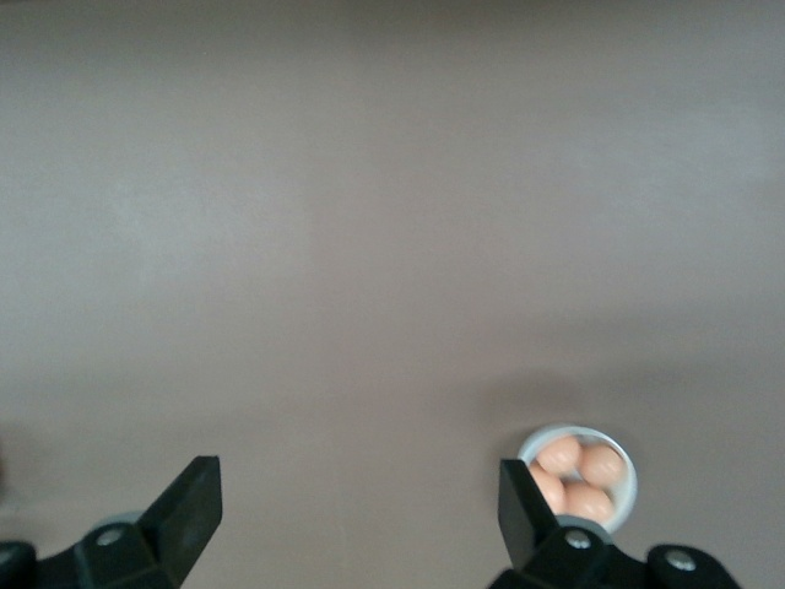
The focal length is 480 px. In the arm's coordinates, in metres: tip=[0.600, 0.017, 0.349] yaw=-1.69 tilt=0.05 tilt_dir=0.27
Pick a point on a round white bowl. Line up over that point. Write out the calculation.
Round white bowl: at (623, 491)
Going straight down, the gripper lands at: (388, 330)
Gap right in the image ≈ 0.238 m
Gap up in the image ≈ -0.162 m
Image right, in the arm's axes = (cos(yaw), sin(yaw)) = (cos(-1.69), sin(-1.69)) = (-0.119, -0.993)
Image up, in the arm's axes = (-sin(yaw), cos(yaw)) = (0.993, -0.119)
Move = gap right * image right + gap up * image up = 0.238 * (-0.119, -0.993) + (-0.162) * (0.993, -0.119) = (-0.189, -0.217) m
Target = tip + move = (0.600, 0.017) + (-0.189, -0.217) = (0.411, -0.200) m
Length of the move = sqrt((-0.189)^2 + (-0.217)^2) = 0.288 m
Already lined up (within 0.02 m)? 0.288 >= 0.02, so no
